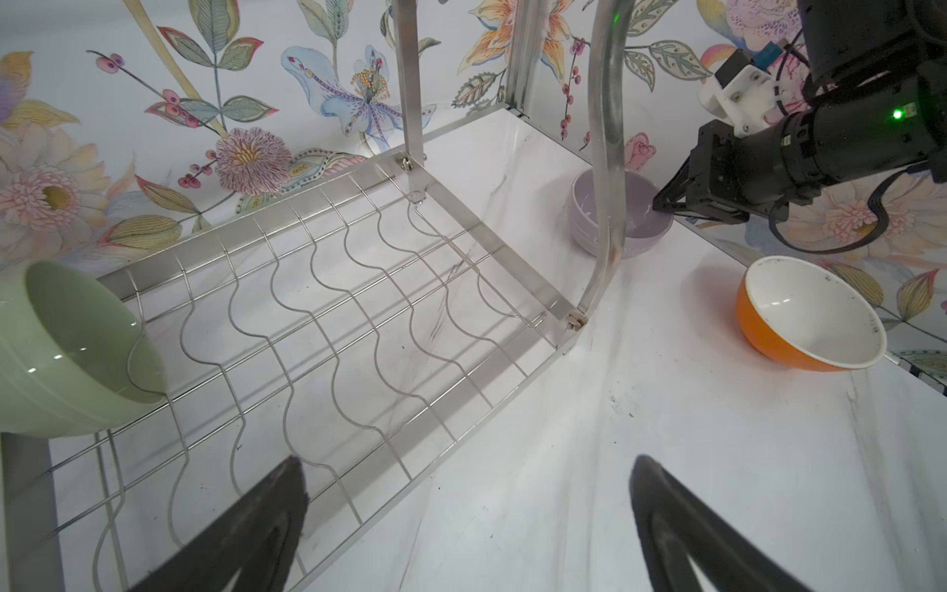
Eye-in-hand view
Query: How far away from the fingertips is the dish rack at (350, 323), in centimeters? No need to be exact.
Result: 27 centimeters
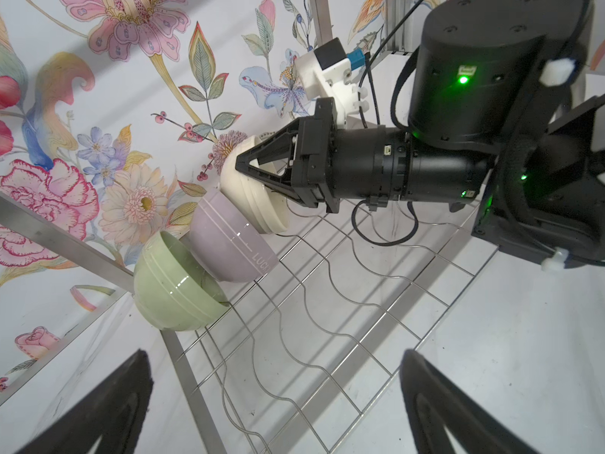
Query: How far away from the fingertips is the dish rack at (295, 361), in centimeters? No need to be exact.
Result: 21 centimeters
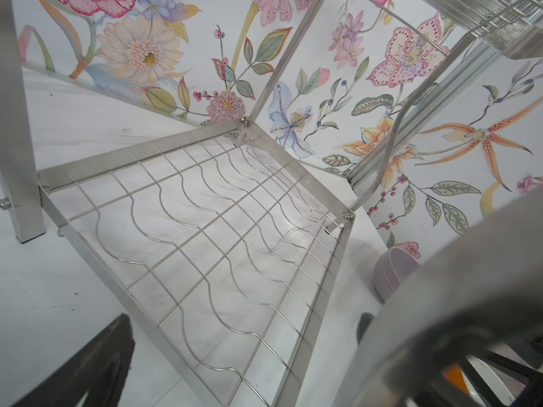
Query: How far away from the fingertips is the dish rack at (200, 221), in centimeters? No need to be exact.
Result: 24 centimeters
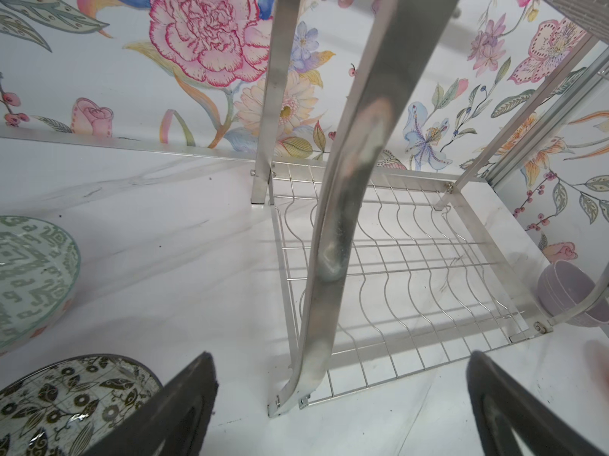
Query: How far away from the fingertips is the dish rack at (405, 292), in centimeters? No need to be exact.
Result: 32 centimeters
